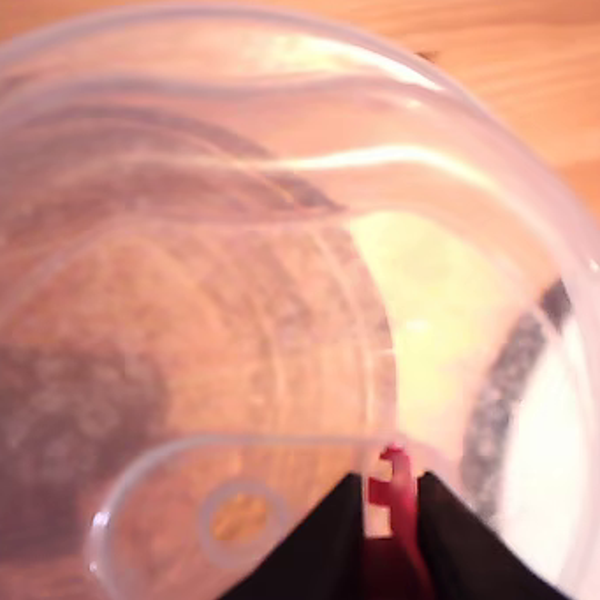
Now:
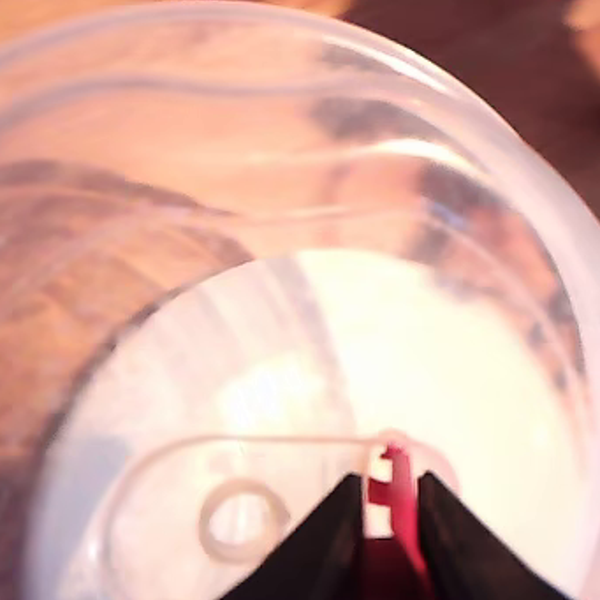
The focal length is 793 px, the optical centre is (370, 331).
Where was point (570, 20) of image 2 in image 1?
out of view
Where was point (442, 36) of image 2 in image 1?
out of view
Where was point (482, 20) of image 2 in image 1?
out of view
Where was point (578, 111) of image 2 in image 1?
out of view
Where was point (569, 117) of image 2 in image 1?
out of view
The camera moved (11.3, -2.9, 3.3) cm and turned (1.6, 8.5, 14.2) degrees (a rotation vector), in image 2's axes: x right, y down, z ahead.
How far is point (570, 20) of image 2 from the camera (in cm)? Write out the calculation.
Match in image 1: out of view, so can't triangulate
Depth ~ 36.4 cm
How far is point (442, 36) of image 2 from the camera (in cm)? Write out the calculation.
Match in image 1: out of view, so can't triangulate
Depth ~ 33.6 cm
